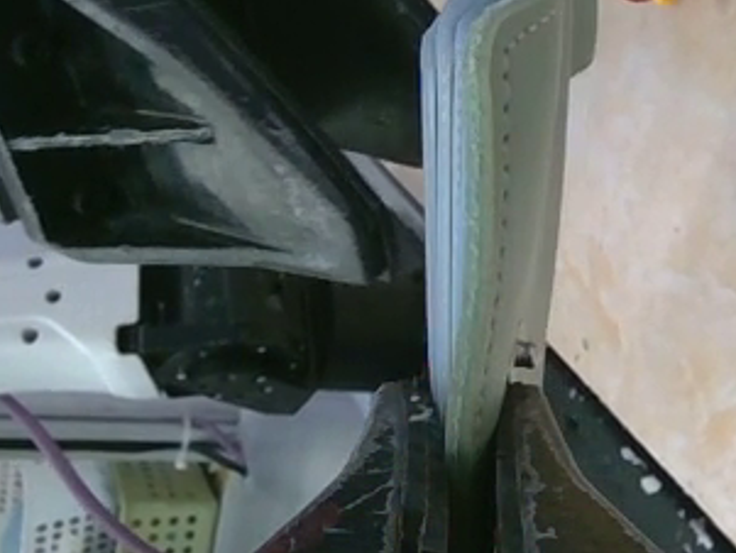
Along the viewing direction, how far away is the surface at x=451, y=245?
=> about 12.2cm
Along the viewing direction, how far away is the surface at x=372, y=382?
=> about 53.5cm
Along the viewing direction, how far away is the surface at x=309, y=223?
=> about 17.3cm
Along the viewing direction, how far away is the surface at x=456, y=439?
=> about 11.9cm
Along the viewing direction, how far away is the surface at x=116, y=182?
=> about 21.4cm
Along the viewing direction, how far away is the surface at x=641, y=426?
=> about 38.7cm
